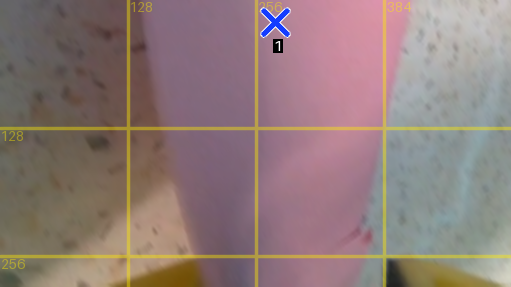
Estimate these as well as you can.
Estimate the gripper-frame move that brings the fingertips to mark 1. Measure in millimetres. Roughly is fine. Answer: left 7, up 33 and forward 35
